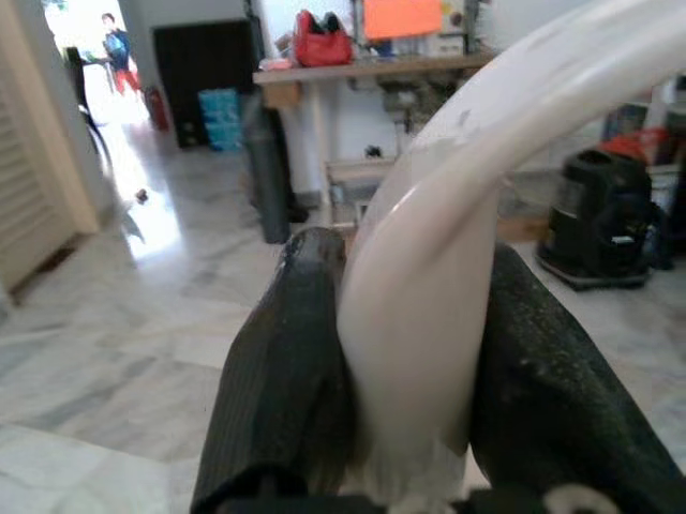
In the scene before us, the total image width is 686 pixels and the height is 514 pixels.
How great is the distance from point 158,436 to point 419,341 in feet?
3.554

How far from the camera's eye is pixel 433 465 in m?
0.067

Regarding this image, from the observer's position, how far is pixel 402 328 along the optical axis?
5.6 cm

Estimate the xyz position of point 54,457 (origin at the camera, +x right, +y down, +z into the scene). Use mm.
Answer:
(-627, 442, 948)

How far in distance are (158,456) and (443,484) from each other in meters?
1.034

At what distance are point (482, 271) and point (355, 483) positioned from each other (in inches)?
1.66

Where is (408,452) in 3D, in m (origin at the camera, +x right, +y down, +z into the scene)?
(0.010, 0.030, 0.065)

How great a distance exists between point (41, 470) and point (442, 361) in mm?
1171

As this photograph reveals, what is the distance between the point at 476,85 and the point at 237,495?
0.073 meters

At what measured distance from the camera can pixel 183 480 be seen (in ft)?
2.901

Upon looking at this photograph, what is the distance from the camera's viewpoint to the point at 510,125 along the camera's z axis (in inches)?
2.50

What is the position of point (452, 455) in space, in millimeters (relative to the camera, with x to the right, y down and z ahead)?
(17, 31, 68)

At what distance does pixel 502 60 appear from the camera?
0.071m

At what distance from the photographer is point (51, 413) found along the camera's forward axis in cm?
105.3

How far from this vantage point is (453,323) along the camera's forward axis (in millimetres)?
57

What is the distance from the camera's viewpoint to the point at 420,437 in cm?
6.4

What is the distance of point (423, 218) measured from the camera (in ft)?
0.199

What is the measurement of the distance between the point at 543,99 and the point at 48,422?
128.0 centimetres
